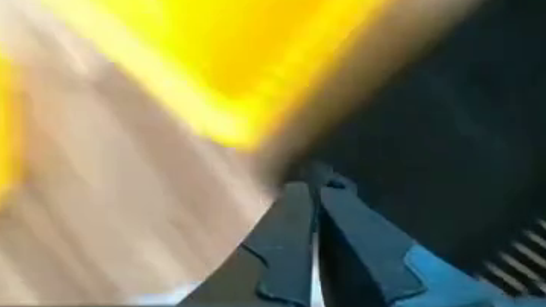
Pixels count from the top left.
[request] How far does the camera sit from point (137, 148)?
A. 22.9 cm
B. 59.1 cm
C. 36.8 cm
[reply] C
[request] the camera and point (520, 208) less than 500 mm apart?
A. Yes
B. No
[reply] A
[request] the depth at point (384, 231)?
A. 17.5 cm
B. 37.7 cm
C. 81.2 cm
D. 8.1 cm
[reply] D
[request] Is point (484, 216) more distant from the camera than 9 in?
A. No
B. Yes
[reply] B
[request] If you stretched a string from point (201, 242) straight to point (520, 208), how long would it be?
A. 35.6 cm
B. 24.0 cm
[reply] B
